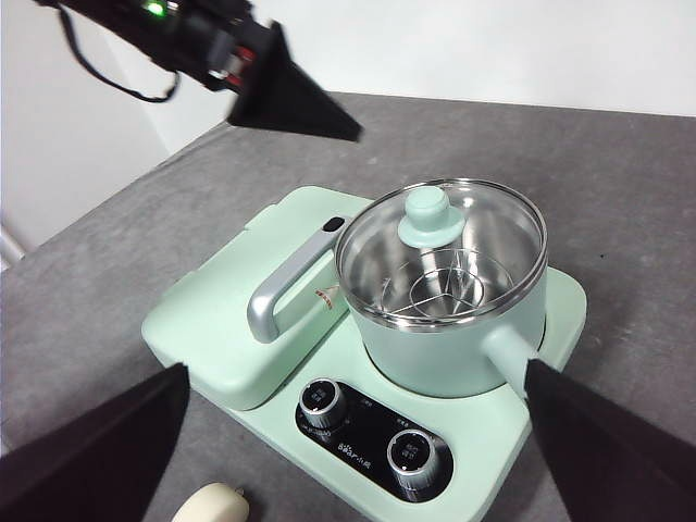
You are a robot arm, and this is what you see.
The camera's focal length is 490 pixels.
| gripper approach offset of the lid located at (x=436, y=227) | 0.223m. |
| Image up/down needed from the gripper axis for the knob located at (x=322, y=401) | Down. |
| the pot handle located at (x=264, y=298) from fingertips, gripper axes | 0.076m to the left, then 0.103m down, then 0.259m forward. |
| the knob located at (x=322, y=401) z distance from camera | 0.374m. |
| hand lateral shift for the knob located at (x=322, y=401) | 0.027m to the left. |
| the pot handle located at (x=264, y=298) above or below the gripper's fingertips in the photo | Above. |
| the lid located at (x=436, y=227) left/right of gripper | Right. |
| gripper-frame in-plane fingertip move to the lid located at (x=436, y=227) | 0.055m to the right, then 0.031m down. |
